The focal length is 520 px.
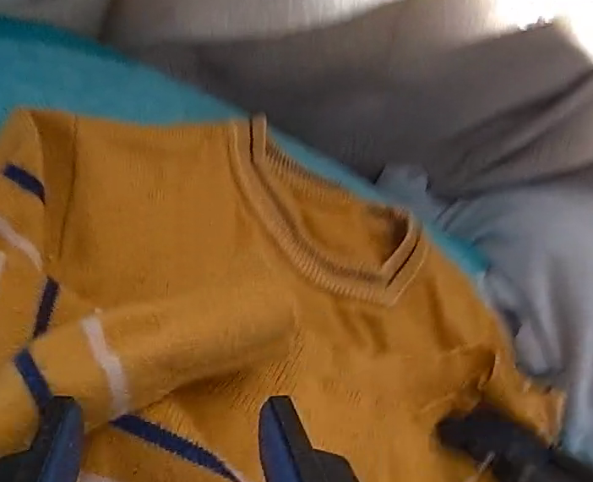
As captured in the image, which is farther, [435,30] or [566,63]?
[566,63]

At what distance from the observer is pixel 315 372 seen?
0.748ft

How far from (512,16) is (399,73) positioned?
0.306ft

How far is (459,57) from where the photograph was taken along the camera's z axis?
307mm

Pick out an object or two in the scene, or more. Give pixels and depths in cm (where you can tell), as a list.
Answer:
- pale grey-blue garment [590, 287]: 36.9 cm
- small mustard-yellow knit sweater [225, 314]

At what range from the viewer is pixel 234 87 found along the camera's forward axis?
1.073 ft

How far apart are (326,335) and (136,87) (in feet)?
0.517

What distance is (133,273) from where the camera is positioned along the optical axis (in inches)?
7.57

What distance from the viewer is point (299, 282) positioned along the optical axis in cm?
25.3

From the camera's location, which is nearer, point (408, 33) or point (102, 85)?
point (102, 85)

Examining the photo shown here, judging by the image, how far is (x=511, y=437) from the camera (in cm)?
26.9

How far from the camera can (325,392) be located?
0.741 feet

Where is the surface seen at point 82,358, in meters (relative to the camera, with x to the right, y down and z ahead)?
(-0.057, 0.031, 0.128)

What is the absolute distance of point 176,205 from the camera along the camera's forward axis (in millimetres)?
221

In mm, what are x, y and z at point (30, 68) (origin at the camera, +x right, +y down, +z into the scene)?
(-121, -84, 213)

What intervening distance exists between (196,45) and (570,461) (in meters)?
0.327

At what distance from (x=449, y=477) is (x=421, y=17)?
24.8cm
